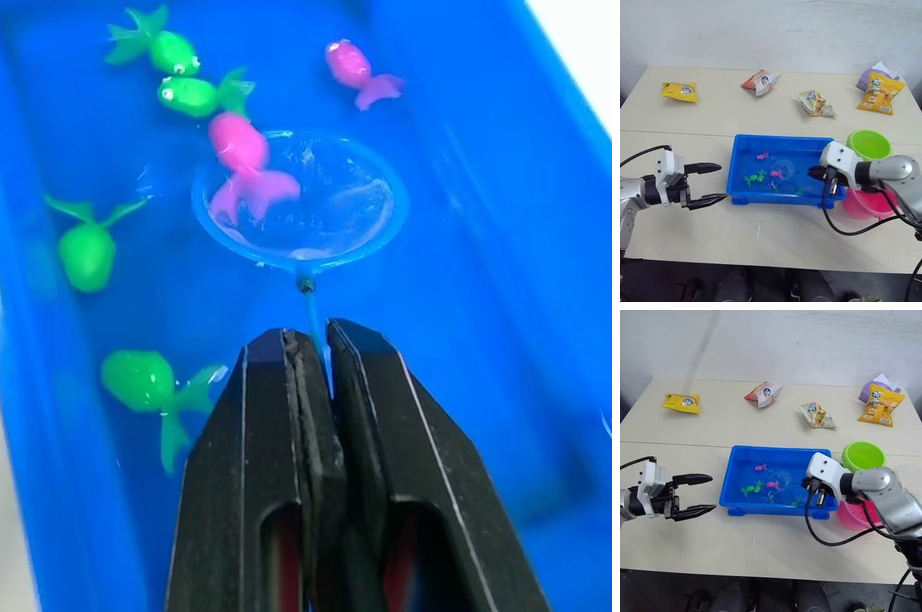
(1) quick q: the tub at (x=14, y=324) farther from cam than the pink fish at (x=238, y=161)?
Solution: No
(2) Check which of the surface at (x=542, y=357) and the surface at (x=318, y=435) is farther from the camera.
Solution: The surface at (x=542, y=357)
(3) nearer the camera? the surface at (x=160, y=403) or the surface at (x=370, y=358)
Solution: The surface at (x=370, y=358)
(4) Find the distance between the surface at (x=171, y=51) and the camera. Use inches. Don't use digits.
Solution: Eight inches
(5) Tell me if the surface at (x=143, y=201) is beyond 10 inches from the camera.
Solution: No
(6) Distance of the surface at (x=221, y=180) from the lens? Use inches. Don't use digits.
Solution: Seven inches
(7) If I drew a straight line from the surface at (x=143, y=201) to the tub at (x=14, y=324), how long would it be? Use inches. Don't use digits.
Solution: Three inches
